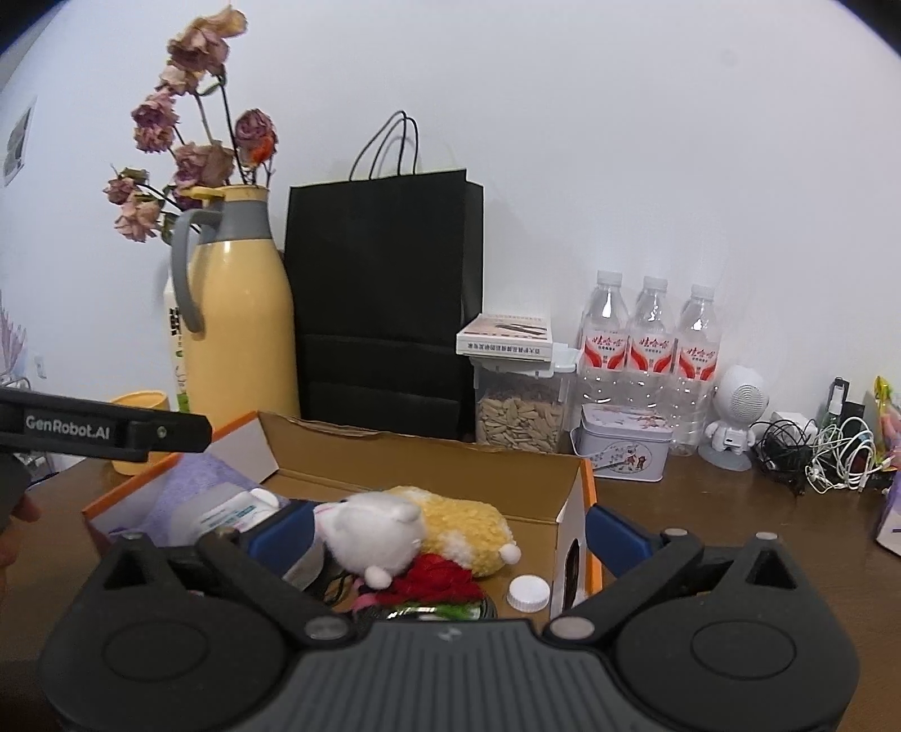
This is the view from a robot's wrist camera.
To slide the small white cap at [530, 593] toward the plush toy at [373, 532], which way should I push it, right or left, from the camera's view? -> Left.
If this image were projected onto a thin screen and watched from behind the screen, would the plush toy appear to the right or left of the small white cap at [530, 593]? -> Right.
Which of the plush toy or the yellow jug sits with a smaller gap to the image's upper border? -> The yellow jug.
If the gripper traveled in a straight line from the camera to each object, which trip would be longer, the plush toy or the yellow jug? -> The yellow jug.
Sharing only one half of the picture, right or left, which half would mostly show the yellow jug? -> Left.
